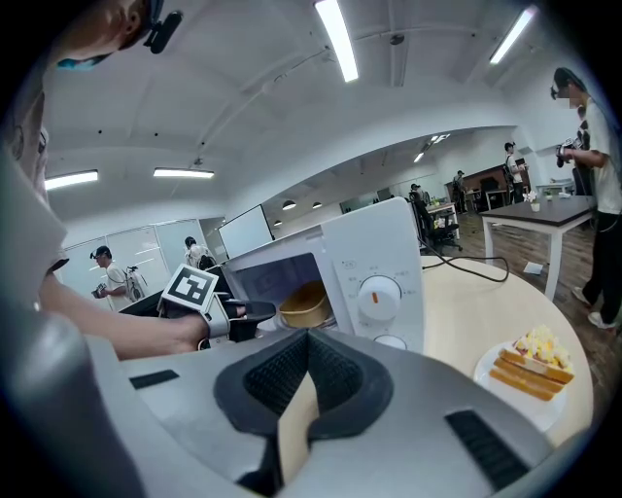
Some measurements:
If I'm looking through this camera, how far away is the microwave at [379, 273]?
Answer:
Around 0.124 meters.
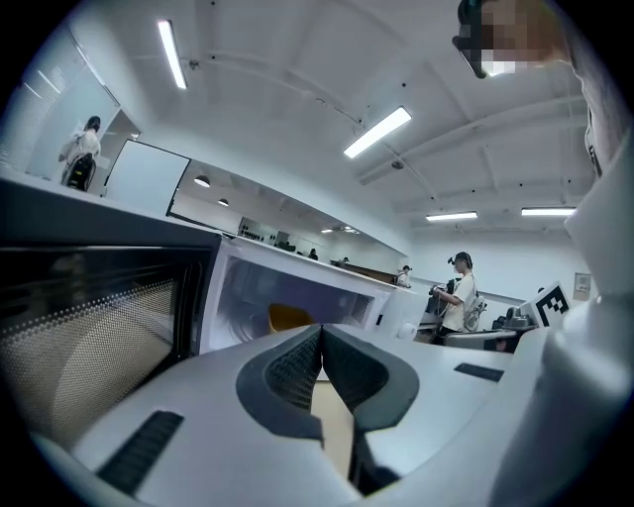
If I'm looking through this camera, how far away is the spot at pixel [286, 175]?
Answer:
Around 2.728 meters.
